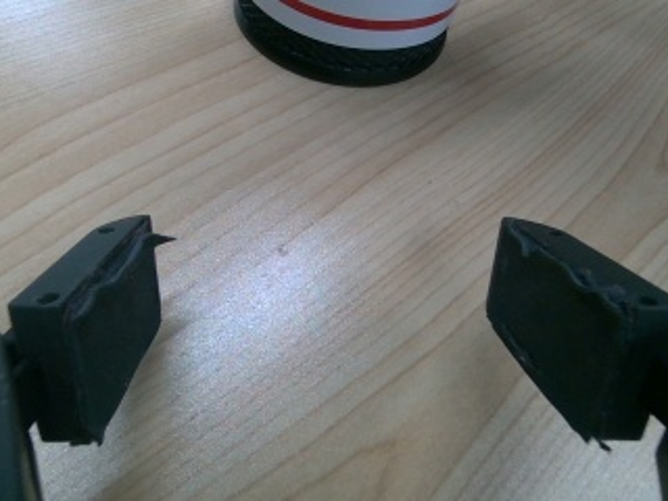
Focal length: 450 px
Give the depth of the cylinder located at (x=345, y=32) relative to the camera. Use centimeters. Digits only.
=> 14.4
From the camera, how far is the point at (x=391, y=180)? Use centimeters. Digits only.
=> 14.3
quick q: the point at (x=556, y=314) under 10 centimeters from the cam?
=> yes
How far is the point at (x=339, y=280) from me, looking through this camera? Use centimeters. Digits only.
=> 12.3
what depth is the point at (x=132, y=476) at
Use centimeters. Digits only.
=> 9.2
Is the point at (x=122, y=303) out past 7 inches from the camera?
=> no
